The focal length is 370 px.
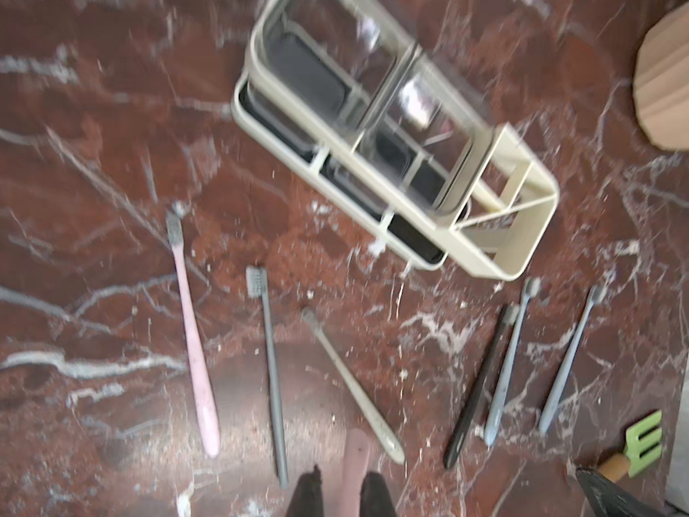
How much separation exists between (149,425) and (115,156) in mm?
190

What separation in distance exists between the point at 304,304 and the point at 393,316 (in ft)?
0.302

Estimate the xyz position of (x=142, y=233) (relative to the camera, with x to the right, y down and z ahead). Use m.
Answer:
(-0.150, -0.017, 0.278)

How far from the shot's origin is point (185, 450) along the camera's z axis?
0.296 meters

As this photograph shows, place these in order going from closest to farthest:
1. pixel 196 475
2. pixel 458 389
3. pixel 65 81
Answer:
pixel 65 81 → pixel 196 475 → pixel 458 389

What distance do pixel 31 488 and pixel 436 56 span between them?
470 mm

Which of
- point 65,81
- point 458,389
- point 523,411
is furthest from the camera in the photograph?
point 523,411

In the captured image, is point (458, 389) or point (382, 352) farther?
point (458, 389)

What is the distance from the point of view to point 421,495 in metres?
0.390

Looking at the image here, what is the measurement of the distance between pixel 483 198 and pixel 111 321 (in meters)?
0.281

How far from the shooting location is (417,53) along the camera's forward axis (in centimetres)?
24.6

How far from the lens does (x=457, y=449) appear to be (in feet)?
1.302

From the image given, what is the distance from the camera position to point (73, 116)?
259 millimetres

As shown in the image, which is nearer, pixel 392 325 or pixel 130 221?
pixel 130 221

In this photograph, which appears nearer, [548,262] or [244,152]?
[244,152]

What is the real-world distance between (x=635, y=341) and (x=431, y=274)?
364mm

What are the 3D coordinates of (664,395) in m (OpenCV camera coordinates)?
(0.486, 0.196, 0.557)

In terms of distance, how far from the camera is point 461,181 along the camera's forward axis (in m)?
0.260

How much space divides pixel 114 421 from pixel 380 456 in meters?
0.241

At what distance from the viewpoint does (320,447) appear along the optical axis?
1.121ft

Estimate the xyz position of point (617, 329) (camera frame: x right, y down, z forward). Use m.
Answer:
(0.371, 0.091, 0.505)

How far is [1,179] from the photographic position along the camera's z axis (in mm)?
245

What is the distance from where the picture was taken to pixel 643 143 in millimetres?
500
